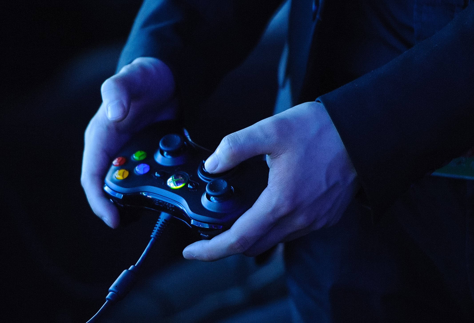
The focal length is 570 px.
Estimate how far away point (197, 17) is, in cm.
60.6
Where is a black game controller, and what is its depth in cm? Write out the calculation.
Location: (182, 179)
Opposite edges: (112, 162), (256, 199)
Size in pixels = sqrt((256 - 112)**2 + (199 - 162)**2) = 149 px
Physical size ~ 12.5 cm
Distance = focal length * physical size / size in pixels = 570 * 12.5 / 149 = 47.8 cm
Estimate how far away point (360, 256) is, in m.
0.514
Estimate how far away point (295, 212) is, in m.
0.431
